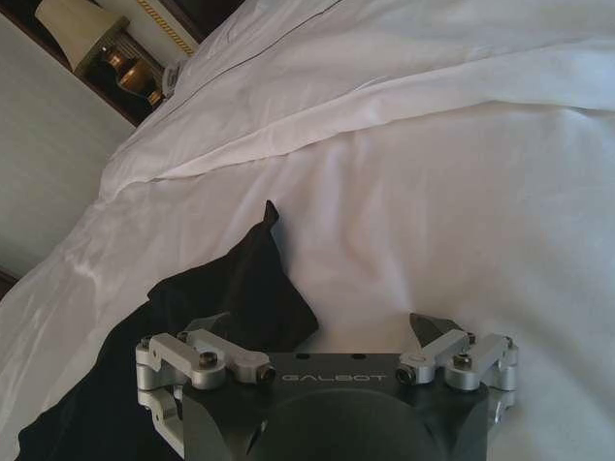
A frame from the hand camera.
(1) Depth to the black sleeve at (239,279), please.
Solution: 31.0 centimeters
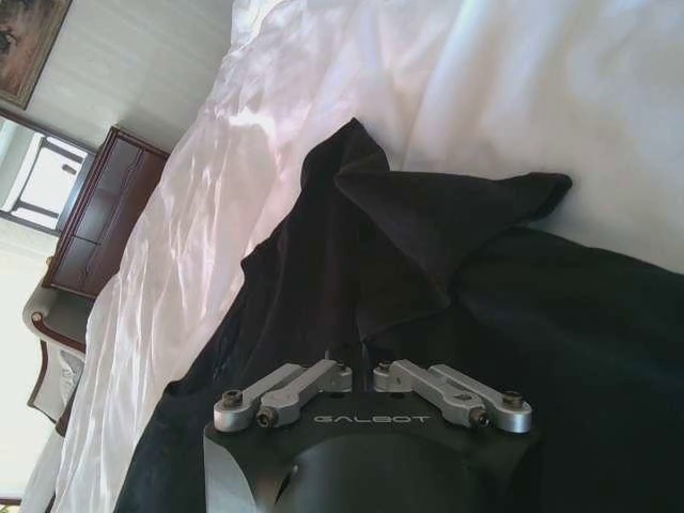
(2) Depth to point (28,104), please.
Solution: 274.5 centimeters
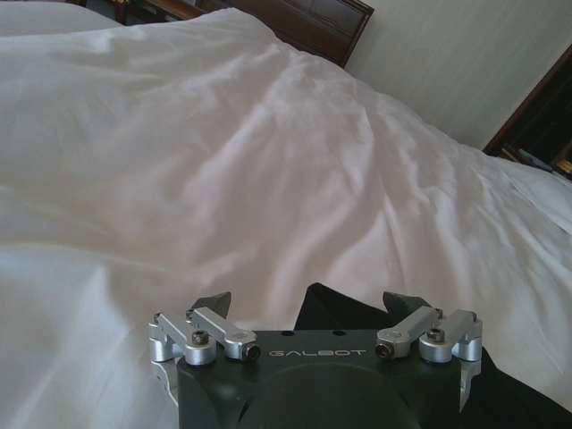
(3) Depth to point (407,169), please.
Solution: 63.4 centimeters
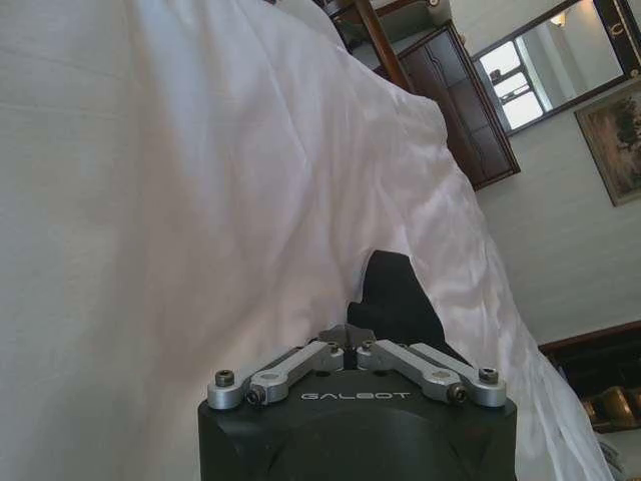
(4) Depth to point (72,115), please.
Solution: 11.1 centimeters
